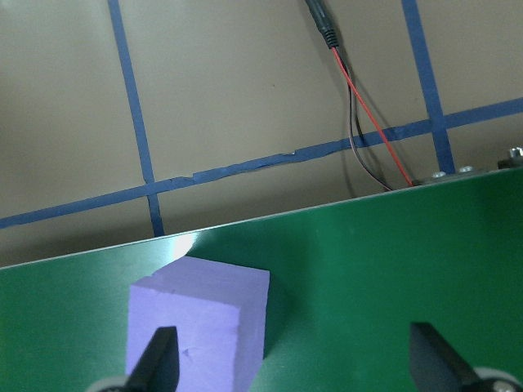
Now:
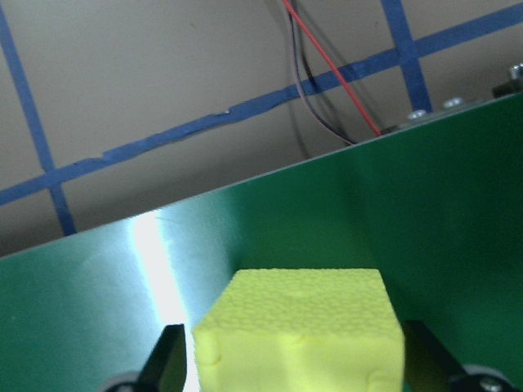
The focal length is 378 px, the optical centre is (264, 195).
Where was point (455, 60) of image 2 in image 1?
[476, 133]
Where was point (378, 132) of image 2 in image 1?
[410, 183]
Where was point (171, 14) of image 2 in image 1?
[259, 76]
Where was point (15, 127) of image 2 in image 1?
[128, 147]
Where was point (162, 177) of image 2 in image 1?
[236, 198]
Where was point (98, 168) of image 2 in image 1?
[187, 185]
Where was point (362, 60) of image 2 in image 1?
[402, 125]
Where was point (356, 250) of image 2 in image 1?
[385, 268]
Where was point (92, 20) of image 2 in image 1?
[198, 75]
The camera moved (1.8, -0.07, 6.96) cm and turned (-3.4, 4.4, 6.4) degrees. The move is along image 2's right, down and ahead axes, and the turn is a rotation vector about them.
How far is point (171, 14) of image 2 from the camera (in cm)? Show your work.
Match in image 1: (259, 76)
Lens distortion: small
Corrected for the turn = (259, 76) rotated by (3.4, -4.4, -6.4) degrees = (215, 53)
Parallax in x = 215 - 171 = 44 px
Pixels from centre = 215 - 264 = -49 px
Depth = (focal length * move right - pixels from centre * move ahead) / parallax = (378 * 1.8 - (-49) * 6.96) / 44 = (680.4 - (-341.04)) / 44 = 1021.44 / 44 = 23.2 cm
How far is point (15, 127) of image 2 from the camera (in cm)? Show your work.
Match in image 1: (128, 147)
Lens distortion: small
Corrected for the turn = (128, 147) rotated by (3.4, -4.4, -6.4) degrees = (87, 140)
Parallax in x = 87 - 15 = 72 px
Pixels from centre = 87 - 264 = -177 px
Depth = (focal length * move right - pixels from centre * move ahead) / parallax = (378 * 1.8 - (-177) * 6.96) / 72 = (680.4 - (-1231.92)) / 72 = 1912.32 / 72 = 26.6 cm
